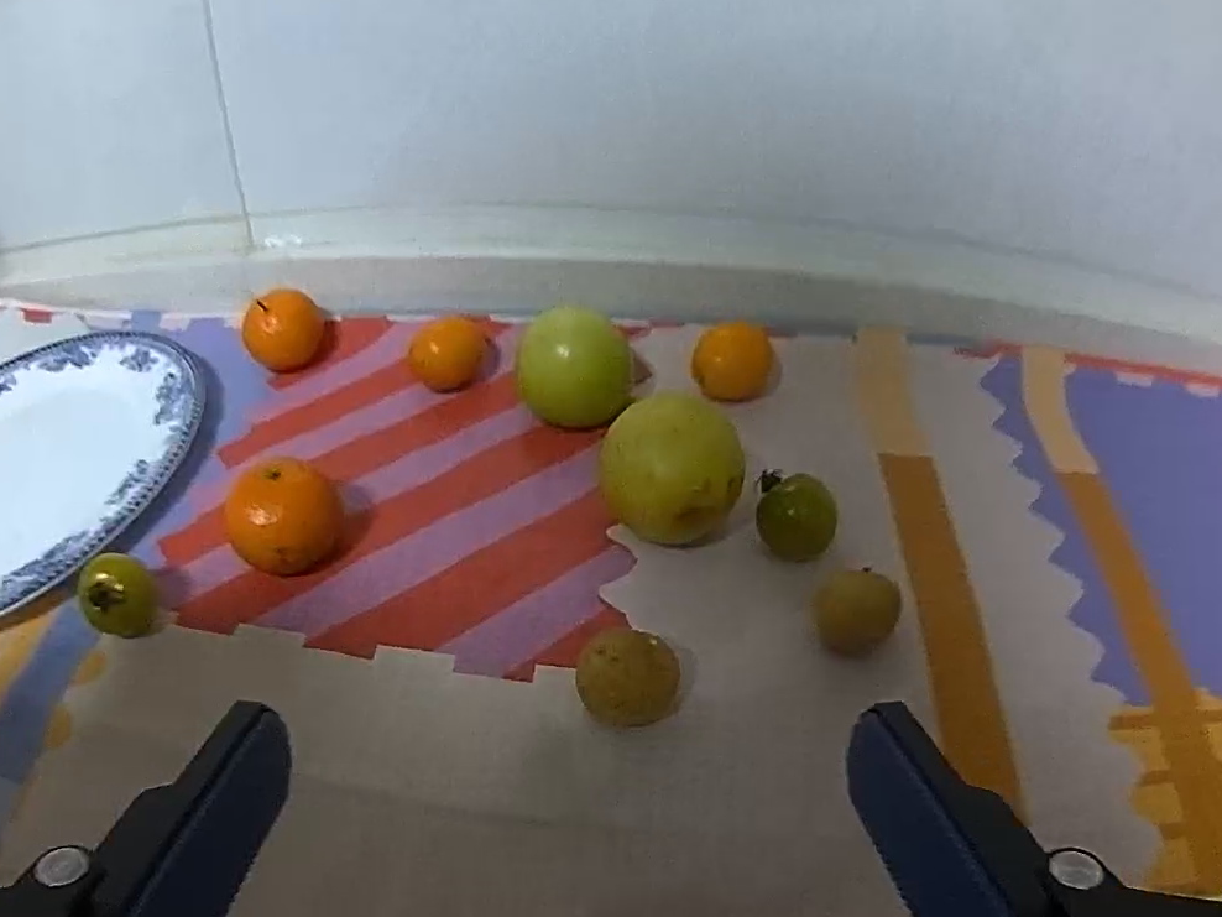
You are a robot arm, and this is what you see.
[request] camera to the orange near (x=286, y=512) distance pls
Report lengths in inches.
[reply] That's 9.6 inches.
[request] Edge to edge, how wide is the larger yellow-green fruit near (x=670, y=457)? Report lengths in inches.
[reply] 1.9 inches, roughly.
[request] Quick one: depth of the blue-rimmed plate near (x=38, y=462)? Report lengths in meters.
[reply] Looks like 0.309 meters.
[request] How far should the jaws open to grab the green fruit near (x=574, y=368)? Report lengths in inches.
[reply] Looks like 1.8 inches.
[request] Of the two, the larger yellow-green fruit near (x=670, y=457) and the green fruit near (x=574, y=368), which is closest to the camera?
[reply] Looks like the larger yellow-green fruit.
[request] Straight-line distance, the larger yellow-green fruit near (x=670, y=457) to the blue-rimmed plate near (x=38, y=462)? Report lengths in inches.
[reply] Straight line: 11.8 inches.
